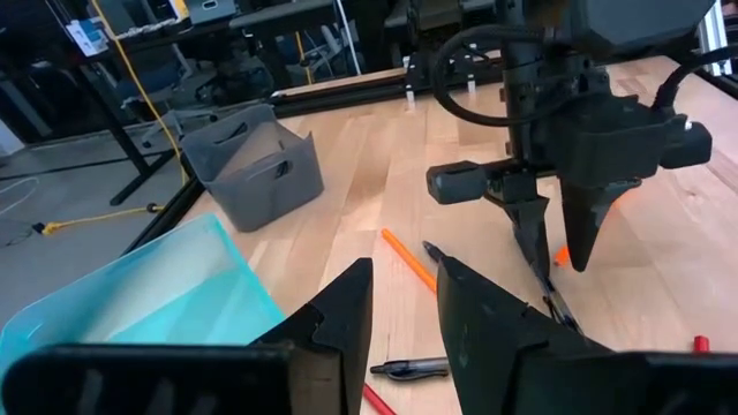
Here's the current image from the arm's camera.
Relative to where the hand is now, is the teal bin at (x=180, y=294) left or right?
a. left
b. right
a. left
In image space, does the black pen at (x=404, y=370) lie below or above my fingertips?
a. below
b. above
a. below
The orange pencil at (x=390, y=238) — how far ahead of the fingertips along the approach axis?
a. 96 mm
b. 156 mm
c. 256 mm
c. 256 mm
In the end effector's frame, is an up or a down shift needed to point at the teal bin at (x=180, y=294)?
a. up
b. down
b. down
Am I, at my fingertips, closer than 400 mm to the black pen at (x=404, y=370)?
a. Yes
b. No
a. Yes
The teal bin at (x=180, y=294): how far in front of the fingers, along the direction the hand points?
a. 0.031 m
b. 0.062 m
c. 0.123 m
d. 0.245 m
d. 0.245 m
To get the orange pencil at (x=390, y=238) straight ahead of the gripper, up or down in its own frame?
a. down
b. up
a. down
